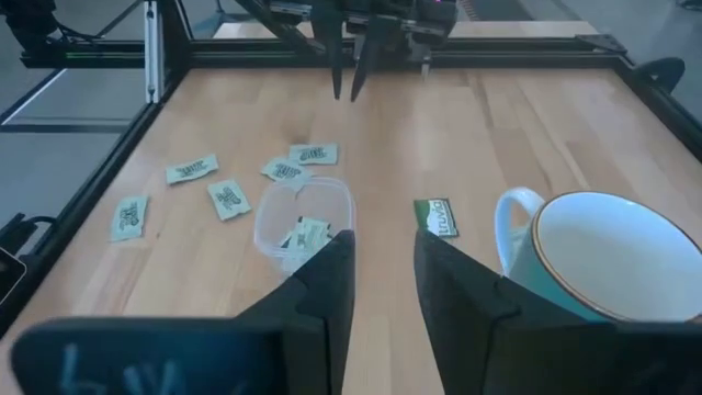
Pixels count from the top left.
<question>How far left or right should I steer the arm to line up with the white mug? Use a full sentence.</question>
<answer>The lateral offset of the white mug from the gripper fingertips is 137 mm right.</answer>
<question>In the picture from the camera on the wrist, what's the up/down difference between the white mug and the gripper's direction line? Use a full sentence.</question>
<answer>For the arm to point straight at the white mug, its up/down shift in the gripper's own frame is 50 mm down.</answer>
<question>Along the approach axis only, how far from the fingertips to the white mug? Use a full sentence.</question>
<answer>To be level with the white mug, the gripper must still advance 86 mm.</answer>
